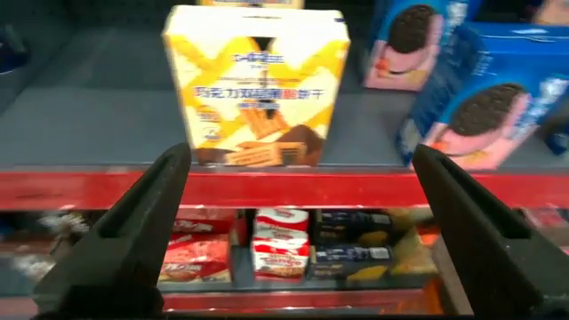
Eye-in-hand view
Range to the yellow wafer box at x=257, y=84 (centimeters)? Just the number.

18.0

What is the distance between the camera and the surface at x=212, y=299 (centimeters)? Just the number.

51.9

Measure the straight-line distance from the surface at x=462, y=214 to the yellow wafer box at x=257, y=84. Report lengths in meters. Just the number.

0.133

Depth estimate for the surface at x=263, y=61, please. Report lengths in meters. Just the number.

0.168

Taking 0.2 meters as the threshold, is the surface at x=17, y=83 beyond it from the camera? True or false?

true

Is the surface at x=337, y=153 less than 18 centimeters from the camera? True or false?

false

